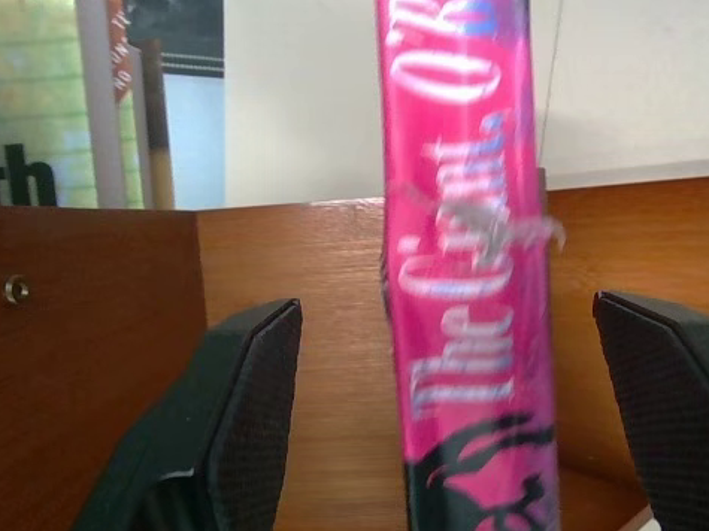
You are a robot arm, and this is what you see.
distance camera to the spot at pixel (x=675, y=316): 8.0 cm
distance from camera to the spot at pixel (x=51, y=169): 20.7 cm
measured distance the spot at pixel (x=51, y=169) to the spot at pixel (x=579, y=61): 25.1 cm
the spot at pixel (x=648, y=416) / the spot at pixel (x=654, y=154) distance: 23.3 cm
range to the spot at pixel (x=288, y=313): 10.4 cm
